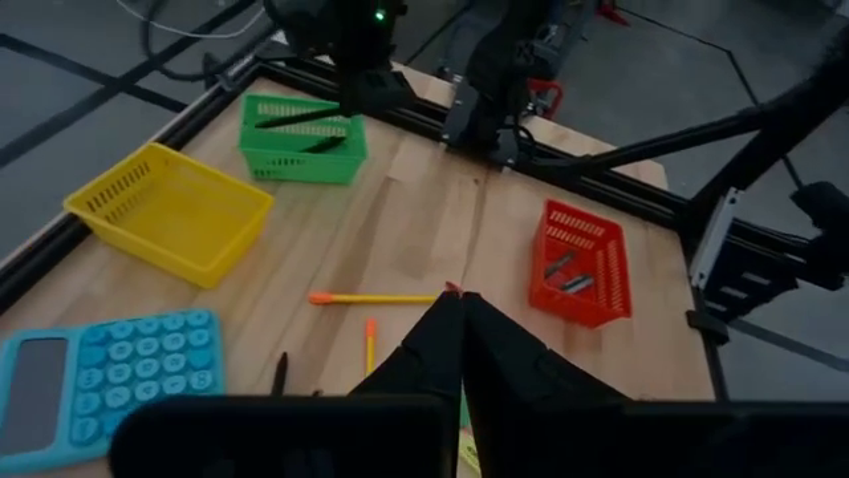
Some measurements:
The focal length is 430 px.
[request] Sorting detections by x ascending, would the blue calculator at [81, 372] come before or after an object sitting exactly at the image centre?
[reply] before
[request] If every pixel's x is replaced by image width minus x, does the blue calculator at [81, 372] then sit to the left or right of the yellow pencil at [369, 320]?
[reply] right
